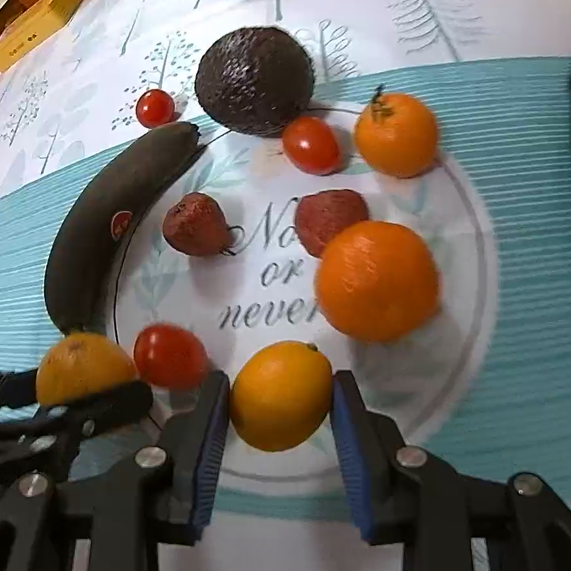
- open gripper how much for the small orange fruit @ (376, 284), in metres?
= 0.044
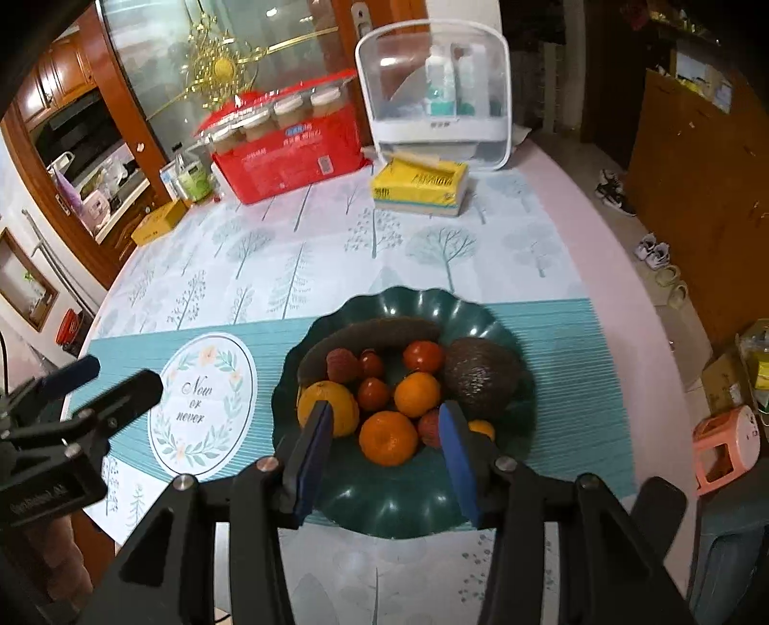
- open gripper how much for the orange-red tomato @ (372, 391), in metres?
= 0.027
